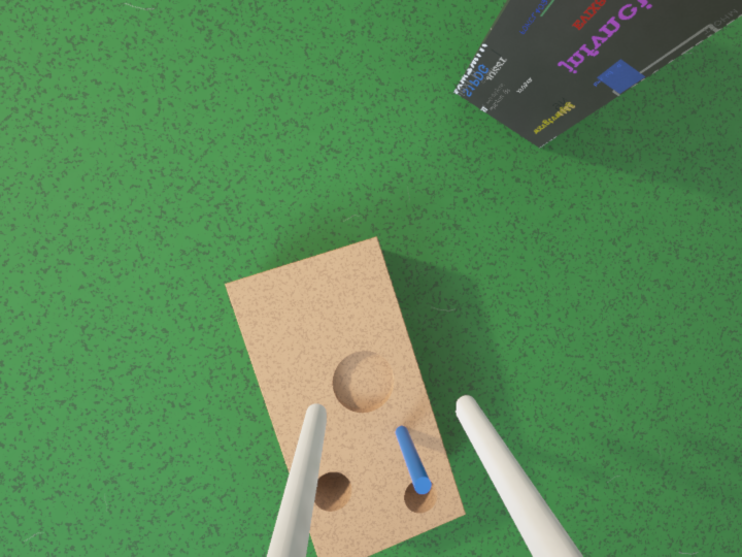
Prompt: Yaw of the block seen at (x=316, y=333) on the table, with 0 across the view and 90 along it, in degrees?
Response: 72

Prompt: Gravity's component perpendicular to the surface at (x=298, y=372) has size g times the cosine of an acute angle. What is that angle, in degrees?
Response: 0

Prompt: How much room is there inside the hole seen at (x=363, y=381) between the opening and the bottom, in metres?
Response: 0.005

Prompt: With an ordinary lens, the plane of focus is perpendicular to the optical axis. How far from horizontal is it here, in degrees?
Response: 6

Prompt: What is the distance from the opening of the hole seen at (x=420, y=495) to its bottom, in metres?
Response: 0.015

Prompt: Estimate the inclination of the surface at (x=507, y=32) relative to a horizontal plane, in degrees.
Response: 90

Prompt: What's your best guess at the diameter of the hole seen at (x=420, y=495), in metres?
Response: 0.020

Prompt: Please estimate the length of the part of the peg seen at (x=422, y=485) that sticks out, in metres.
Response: 0.042

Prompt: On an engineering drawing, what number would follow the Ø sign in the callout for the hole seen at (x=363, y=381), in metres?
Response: 0.035

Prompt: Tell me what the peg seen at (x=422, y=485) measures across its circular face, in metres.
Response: 0.007

